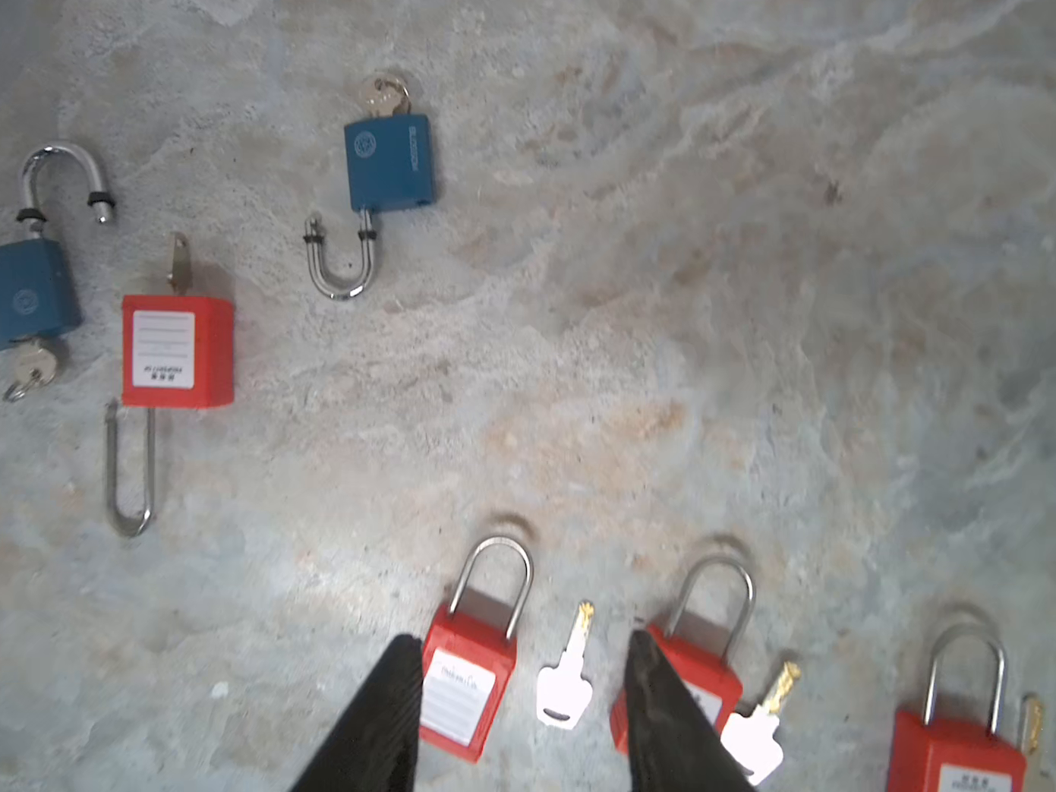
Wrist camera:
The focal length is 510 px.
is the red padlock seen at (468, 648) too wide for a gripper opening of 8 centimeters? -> no
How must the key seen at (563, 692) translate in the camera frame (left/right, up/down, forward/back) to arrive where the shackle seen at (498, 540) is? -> left by 3.0 centimeters, then up by 6.5 centimeters, then back by 0.2 centimeters
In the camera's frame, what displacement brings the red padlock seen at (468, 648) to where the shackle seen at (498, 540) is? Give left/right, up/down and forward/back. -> right by 1.2 centimeters, then up by 3.7 centimeters, then forward by 1.6 centimeters
